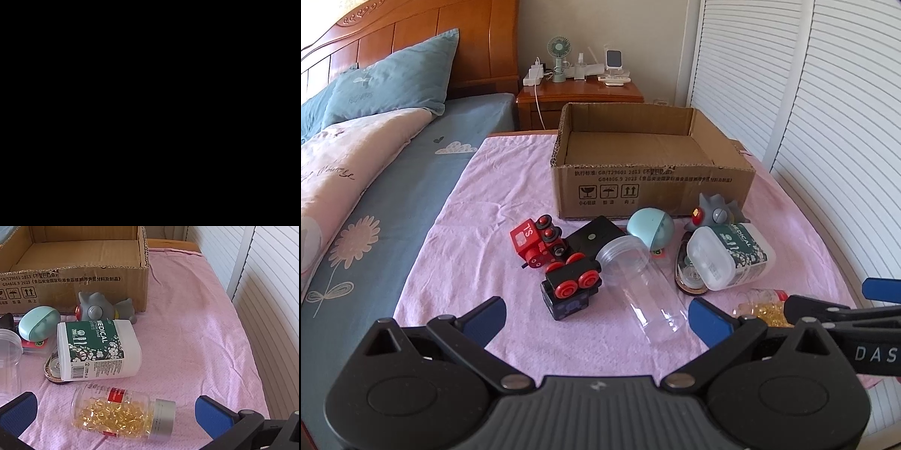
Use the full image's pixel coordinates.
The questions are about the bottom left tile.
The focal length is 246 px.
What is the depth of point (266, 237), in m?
0.49
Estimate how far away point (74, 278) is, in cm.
30.6
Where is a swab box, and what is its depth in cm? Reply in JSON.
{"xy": [97, 348], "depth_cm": 24.4}
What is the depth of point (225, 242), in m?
0.81
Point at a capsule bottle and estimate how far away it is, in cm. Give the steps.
Position in the image: (123, 414)
Endpoints: (71, 405), (173, 422)
Span in pixels = √((173 - 71)² + (422 - 405)²) = 103 px
Real span ≈ 9.1 cm
Depth = focal length · real span / span in pixels = 246 · 9.1 / 103 = 21.7 cm
